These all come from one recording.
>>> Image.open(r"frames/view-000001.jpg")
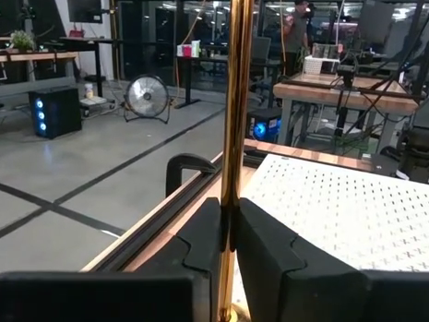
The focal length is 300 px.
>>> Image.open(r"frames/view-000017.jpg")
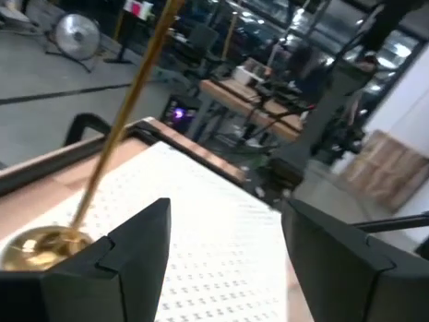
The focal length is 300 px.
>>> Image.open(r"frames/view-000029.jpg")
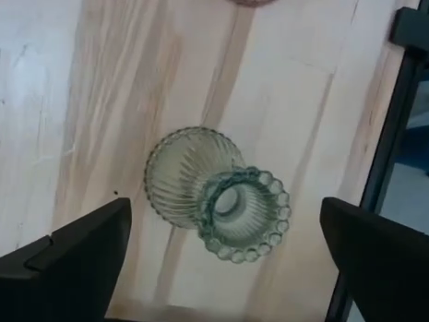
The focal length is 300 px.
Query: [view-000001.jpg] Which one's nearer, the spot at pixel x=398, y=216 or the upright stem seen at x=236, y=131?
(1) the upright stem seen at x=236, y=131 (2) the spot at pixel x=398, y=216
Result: (1)
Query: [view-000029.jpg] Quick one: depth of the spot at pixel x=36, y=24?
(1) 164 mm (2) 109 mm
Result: (1)
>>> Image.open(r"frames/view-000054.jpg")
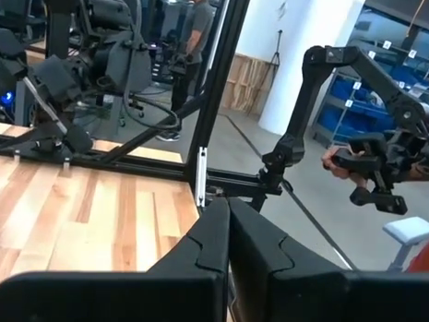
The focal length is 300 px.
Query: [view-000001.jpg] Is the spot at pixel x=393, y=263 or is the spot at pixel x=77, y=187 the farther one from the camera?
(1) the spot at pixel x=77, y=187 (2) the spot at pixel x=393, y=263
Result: (1)
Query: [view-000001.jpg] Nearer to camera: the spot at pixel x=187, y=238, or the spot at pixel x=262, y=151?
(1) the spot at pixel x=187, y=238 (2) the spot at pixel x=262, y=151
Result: (1)
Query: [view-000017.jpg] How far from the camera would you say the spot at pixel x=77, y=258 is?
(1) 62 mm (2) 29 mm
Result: (1)
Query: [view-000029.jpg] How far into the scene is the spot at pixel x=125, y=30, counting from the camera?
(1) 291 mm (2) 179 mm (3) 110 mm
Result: (2)
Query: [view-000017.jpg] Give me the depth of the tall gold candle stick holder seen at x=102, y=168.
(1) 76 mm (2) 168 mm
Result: (2)
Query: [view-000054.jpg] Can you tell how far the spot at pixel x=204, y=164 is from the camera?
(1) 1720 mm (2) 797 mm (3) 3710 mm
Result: (2)
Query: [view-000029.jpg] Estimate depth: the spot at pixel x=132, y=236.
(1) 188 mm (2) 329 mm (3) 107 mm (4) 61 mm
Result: (1)
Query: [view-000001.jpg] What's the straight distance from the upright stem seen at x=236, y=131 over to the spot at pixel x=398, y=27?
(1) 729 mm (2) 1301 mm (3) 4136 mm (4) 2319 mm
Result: (3)
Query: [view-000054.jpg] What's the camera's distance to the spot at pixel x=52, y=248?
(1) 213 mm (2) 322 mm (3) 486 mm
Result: (3)
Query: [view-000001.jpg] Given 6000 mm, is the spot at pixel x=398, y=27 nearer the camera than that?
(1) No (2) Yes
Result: (2)
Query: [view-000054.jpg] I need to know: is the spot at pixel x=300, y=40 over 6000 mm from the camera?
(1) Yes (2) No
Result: (2)
